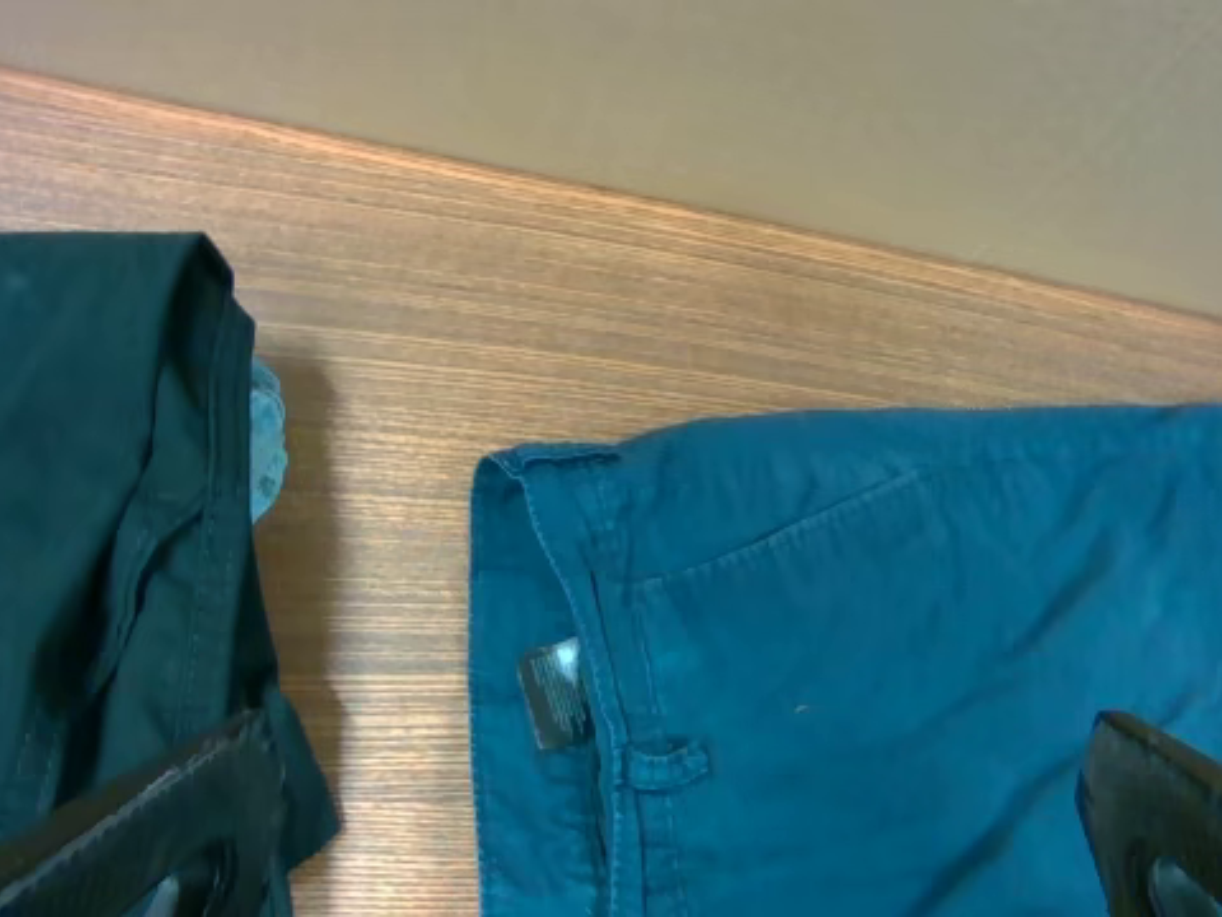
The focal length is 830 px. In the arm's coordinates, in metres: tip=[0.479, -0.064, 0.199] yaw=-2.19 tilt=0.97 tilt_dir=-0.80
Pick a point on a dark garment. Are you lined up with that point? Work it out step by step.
Dark garment: pixel (72, 648)
Where the gripper would land if it went straight down: (527, 844)
Error right in the picture: about -0.128 m
Error up in the picture: about 0.042 m
Picture right, in the arm's axes = (cos(yaw), sin(yaw)) = (cos(-2.19), sin(-2.19)) = (-0.580, -0.814)
Picture up, in the arm's axes = (-sin(yaw), cos(yaw)) = (0.814, -0.580)
Move = error right * picture right + error up * picture up = -0.128 * (-0.580, -0.814) + 0.042 * (0.814, -0.580) = (0.108, 0.080) m
New position = tip + move = (0.479, -0.064) + (0.108, 0.080) = (0.587, 0.016) m
Length of the move = sqrt(0.108^2 + 0.080^2) = 0.134 m
Lined up (within 0.02 m)? 0.134 >= 0.02, so no
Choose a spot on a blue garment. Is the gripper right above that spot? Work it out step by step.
Blue garment: pixel (866, 594)
Where the gripper would land if it went straight down: (527, 844)
Error right in the picture: about 0.130 m
Error up in the picture: about 0.097 m
Picture right, in the arm's axes = (cos(yaw), sin(yaw)) = (cos(-2.19), sin(-2.19)) = (-0.580, -0.814)
Picture up, in the arm's axes = (-sin(yaw), cos(yaw)) = (0.814, -0.580)
Move = error right * picture right + error up * picture up = 0.130 * (-0.580, -0.814) + 0.097 * (0.814, -0.580) = (0.004, -0.162) m
New position = tip + move = (0.479, -0.064) + (0.004, -0.162) = (0.483, -0.226) m
Length of the move = sqrt(0.004^2 + (-0.162)^2) = 0.162 m
Lined up (within 0.02 m)? 0.162 >= 0.02, so no
